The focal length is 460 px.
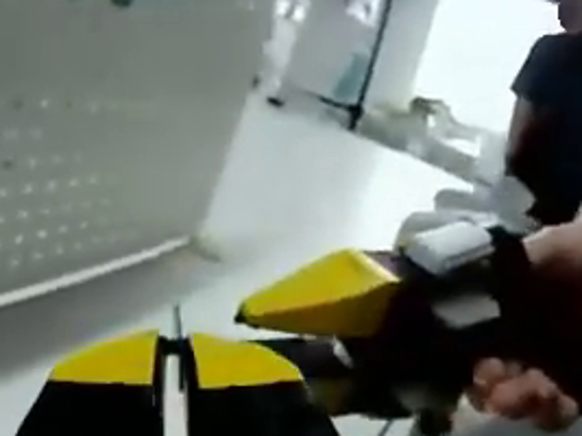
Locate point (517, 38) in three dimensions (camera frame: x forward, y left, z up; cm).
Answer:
(459.3, -271.8, 181.2)

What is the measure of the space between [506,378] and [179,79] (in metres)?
0.413

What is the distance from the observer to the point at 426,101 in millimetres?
3896

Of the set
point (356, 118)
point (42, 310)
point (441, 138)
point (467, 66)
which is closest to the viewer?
point (42, 310)

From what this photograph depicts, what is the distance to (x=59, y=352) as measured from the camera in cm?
36.7

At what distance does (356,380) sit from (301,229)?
667mm

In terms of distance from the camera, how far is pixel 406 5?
5.054m

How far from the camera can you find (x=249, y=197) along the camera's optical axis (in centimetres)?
90.3

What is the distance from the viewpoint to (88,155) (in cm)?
39.0

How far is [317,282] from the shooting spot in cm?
15.3

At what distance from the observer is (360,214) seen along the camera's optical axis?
3.431 feet

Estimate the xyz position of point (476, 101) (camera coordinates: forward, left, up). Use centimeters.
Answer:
(487.9, -216.0, 117.5)

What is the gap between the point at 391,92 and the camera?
522.6cm

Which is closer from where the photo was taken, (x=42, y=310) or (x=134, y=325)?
(x=42, y=310)

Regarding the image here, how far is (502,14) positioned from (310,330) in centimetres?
559.2

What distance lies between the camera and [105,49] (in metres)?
0.344

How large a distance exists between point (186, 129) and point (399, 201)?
87.2 cm

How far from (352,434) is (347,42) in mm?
4982

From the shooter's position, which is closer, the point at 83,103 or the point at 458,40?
the point at 83,103

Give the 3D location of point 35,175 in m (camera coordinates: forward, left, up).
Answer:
(0.344, 0.211, 0.030)

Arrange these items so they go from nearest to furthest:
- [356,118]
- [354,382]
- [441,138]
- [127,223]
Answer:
1. [354,382]
2. [127,223]
3. [356,118]
4. [441,138]

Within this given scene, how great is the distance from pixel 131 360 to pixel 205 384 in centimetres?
1.7

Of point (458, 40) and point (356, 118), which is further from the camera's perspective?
point (458, 40)
